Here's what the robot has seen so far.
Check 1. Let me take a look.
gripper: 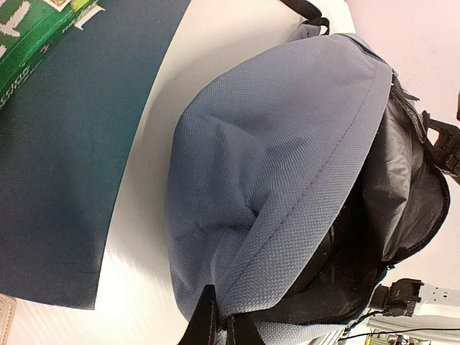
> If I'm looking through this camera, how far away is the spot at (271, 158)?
10.9cm.
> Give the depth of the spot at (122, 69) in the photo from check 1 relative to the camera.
10.6cm.
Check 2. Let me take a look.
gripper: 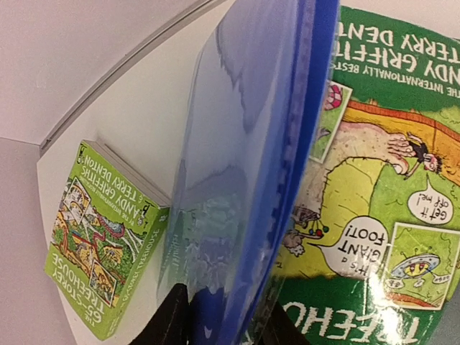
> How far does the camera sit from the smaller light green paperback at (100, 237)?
21.9cm.
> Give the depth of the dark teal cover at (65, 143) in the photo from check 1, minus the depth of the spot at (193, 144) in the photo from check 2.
-9.3cm.
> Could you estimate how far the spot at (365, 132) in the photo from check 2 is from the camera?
9.5cm.
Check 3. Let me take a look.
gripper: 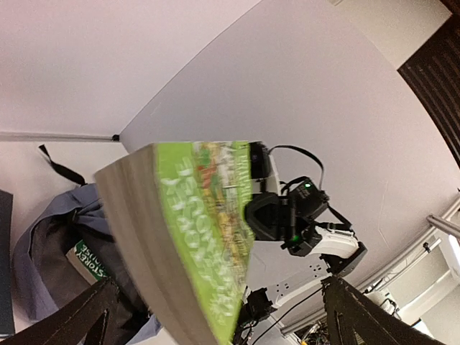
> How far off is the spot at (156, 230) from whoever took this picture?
10.7cm.
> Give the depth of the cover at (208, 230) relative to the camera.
14.6cm.
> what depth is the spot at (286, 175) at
79.5cm.
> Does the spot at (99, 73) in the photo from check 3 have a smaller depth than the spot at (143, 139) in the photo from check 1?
Nope.
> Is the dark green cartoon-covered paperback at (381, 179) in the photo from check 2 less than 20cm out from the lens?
Yep.
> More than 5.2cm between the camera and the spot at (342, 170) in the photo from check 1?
Yep.
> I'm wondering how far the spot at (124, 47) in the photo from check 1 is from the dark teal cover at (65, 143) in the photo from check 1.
5.6cm.
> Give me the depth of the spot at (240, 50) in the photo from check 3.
80.3cm.
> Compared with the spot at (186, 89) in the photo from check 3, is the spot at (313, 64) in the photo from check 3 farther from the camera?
Nope.
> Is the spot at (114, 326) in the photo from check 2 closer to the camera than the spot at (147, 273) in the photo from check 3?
Nope.
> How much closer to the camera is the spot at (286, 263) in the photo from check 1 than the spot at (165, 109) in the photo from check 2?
15.2cm.
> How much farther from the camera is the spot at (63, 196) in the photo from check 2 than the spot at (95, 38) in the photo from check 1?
15.2cm.
